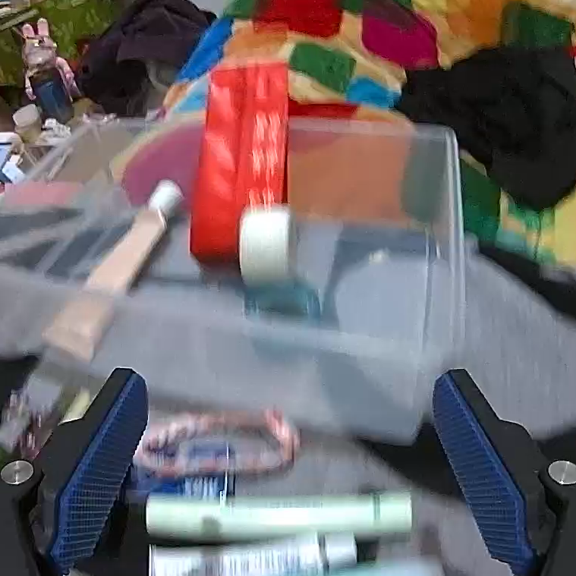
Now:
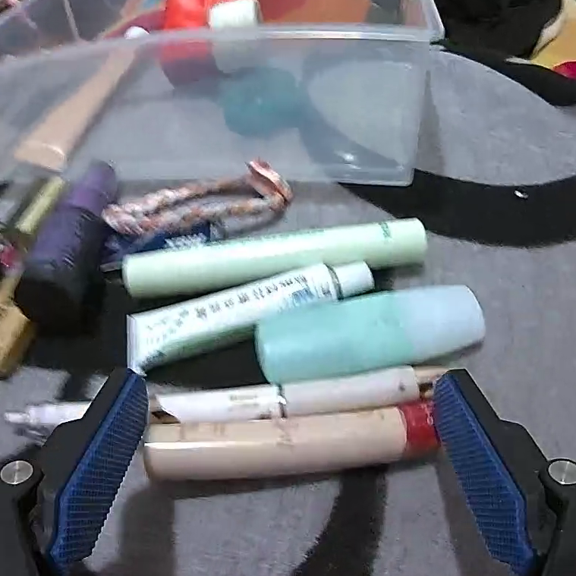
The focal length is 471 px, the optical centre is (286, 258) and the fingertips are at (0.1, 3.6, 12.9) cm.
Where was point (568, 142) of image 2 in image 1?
out of view
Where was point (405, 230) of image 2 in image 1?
[394, 510]
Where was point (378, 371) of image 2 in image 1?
out of view
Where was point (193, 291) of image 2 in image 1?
[204, 541]
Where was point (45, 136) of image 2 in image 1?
[74, 318]
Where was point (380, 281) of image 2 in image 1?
[365, 553]
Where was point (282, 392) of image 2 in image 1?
out of view
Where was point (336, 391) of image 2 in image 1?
out of view
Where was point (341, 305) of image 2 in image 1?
out of view
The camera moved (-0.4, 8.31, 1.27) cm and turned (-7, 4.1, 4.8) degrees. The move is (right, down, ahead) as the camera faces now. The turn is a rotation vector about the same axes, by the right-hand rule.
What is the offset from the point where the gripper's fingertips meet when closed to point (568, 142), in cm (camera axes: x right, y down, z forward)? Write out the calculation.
In image 1: out of view, so can't triangulate
Depth ~ 20.3 cm
Right of the camera ~ 14.4 cm
Down from the camera ~ -5.9 cm
Offset = (right, down, depth) - fingertips = (14.4, -5.9, 20.3) - (0.1, 3.6, 12.9) = (14.3, -9.5, 7.4) cm
Is that point where the fingertips would close? no
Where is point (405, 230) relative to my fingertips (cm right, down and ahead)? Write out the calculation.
In image 1: (394, 510)
Lens distortion: too large to triangulate
Depth ~ 15.9 cm
Right of the camera = (x - centre x) * depth / focal length = (405 - 286) * 15.9 / 471 = 4.0 cm
Down from the camera = (y - centre y) * depth / focal length = (230 - 258) * 15.9 / 471 = -0.9 cm
Offset = (right, down, depth) - fingertips = (4.0, -0.9, 15.9) - (0.1, 3.6, 12.9) = (3.9, -4.5, 3.0) cm
Is that point where the fingertips would close? no
